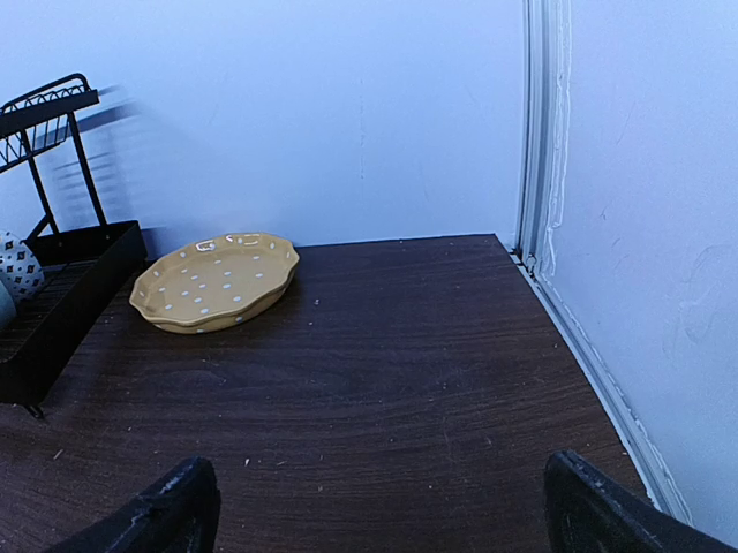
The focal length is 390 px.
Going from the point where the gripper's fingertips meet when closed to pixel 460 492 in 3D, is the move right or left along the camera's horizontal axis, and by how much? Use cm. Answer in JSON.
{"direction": "right", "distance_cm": 4.8}

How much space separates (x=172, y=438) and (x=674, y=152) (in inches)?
16.47

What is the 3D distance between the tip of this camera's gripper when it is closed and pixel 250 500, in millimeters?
155

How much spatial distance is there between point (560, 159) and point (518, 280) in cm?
15.1

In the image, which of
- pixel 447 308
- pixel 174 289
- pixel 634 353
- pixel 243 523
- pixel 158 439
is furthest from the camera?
pixel 174 289

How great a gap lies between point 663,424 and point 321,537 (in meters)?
0.258

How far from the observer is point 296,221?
1.592ft

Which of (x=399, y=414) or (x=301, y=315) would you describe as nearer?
(x=399, y=414)

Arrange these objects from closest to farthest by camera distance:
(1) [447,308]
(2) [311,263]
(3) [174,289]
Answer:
(1) [447,308]
(3) [174,289]
(2) [311,263]

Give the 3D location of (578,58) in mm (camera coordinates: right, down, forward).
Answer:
(212, -224, 327)

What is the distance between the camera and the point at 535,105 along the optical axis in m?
0.404

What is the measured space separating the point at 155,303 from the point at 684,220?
0.490m

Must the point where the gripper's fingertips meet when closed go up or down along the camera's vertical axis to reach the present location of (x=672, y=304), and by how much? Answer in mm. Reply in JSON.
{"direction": "up", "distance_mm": 31}

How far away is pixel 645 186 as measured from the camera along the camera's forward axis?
0.259 metres

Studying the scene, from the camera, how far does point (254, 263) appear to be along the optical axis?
1.455 feet

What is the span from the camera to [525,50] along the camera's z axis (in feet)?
1.262

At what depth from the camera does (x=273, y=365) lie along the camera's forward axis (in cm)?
30.6

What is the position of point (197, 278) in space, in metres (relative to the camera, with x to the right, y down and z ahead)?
(-0.203, 0.006, 0.420)

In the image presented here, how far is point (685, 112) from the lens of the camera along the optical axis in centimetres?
19.6

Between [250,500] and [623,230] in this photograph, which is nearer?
[250,500]

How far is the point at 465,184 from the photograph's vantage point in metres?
0.468

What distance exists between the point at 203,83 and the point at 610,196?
0.456 m

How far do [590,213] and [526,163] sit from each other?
0.406ft

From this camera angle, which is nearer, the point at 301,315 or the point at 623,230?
the point at 623,230

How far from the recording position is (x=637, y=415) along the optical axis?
0.264 m

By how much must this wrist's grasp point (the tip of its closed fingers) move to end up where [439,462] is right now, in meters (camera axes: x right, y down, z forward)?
(0.039, 0.062, 0.127)

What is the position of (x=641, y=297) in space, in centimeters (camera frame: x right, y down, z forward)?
(22.3, 2.1, 27.4)
